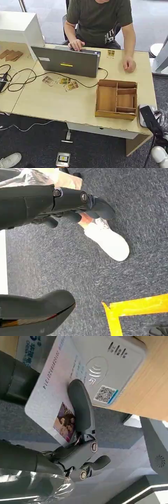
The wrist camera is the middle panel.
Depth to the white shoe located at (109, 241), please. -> 64.3 centimetres
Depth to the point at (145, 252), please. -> 60.6 centimetres
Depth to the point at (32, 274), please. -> 114.5 centimetres
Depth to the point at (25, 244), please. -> 125.2 centimetres
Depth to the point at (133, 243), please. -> 64.2 centimetres
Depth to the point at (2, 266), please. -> 149.8 centimetres
